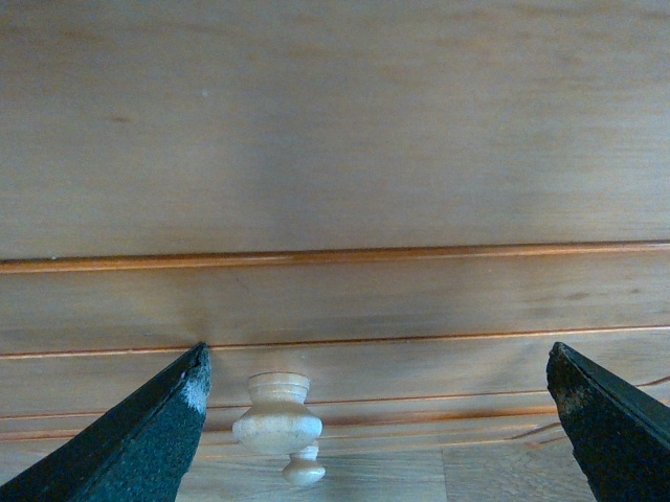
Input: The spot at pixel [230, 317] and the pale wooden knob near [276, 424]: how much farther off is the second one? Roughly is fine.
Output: About 1 inch further away.
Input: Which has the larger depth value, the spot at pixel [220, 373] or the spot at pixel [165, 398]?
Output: The spot at pixel [220, 373] is deeper.
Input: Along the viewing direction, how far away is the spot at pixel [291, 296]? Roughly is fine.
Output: Depth: 3 inches.
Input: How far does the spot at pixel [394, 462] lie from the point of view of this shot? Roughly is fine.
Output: Roughly 17 inches from the viewpoint.
